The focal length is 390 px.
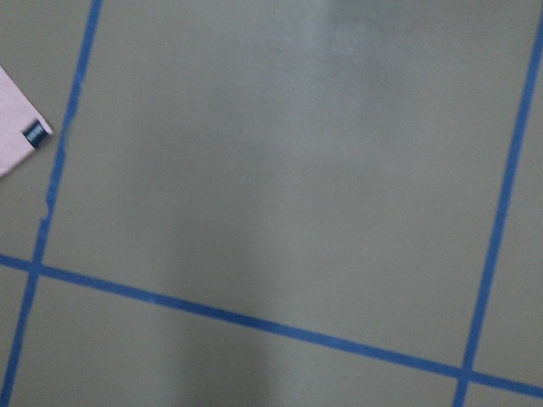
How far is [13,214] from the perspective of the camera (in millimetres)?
364

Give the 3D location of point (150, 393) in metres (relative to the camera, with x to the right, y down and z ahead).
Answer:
(-0.112, 0.175, 0.359)

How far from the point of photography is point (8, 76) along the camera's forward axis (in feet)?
1.205

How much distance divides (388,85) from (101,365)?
36.7cm

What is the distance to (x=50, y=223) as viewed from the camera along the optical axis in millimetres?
363

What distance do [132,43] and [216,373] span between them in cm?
31.4

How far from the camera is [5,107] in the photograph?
0.366 m

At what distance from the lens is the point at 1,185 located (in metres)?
0.365

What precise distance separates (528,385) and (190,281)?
320 mm

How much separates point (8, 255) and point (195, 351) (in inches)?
7.72

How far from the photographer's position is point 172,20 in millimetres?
363

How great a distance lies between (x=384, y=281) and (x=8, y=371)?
0.357 meters

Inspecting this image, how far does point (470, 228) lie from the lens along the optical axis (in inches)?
13.95

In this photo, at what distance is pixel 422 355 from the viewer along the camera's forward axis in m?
0.354

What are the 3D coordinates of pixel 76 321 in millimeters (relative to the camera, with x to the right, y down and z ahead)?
(-180, 110, 361)

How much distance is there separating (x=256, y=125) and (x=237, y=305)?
16.7cm

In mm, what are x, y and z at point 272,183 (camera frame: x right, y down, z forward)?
(0, -17, 359)

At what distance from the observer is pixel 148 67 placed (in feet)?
1.192
